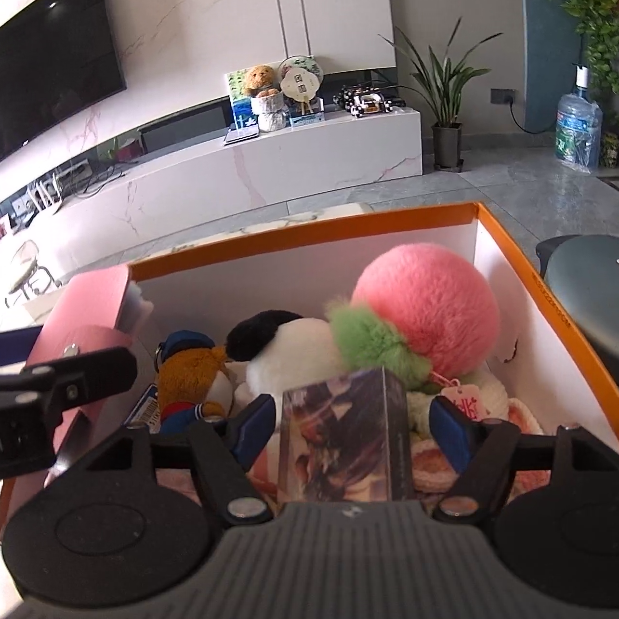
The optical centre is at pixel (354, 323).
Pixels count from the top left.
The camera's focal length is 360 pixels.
From the gripper camera's point of view, where exactly is the pink plush? Please answer with x, y, z in meters using the axes x forward, y left, z up.
(0.169, -0.034, 0.013)
